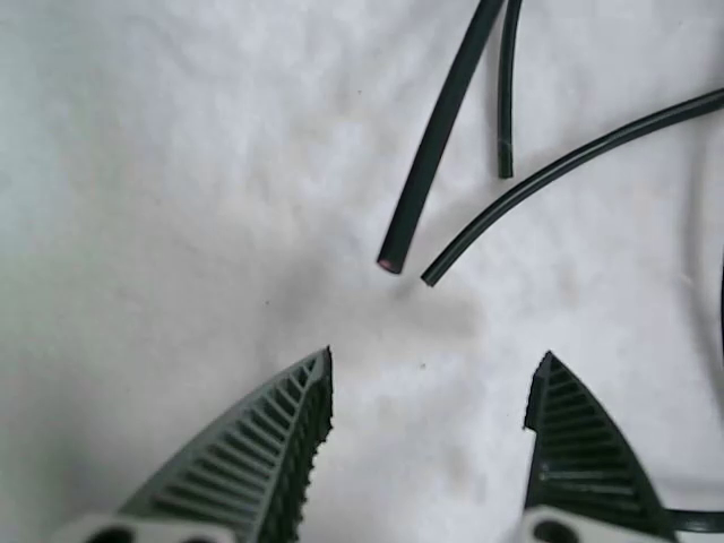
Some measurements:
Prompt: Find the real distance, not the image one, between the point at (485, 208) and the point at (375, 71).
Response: Straight line: 4.7 centimeters.

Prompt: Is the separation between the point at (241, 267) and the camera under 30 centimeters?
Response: Yes.

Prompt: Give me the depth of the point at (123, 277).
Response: 15.3 centimeters or so.

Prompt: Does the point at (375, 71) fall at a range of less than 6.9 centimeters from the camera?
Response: No.

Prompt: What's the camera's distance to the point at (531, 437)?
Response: Approximately 14.3 centimeters.

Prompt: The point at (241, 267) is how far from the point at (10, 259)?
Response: ~7.3 centimeters

